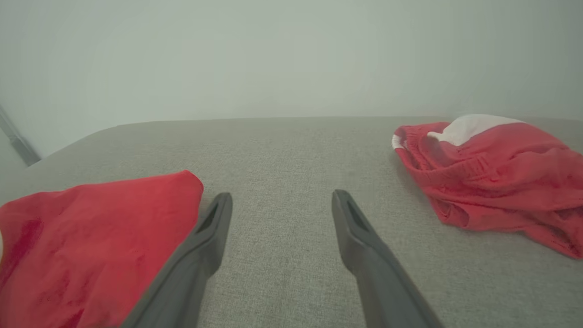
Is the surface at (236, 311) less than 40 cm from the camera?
Yep
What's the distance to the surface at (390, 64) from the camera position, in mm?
573 mm
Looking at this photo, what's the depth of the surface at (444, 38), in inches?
20.6 in
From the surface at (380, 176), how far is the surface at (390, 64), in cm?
38.4 cm
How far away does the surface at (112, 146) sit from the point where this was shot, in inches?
19.3 in
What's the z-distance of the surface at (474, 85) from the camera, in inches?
21.4 in
